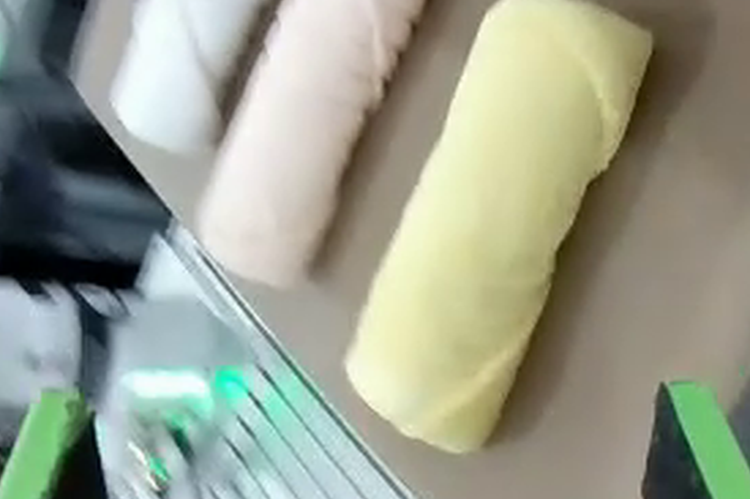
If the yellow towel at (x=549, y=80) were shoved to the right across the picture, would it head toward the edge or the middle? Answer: The edge
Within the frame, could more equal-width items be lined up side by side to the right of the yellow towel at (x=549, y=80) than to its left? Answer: No
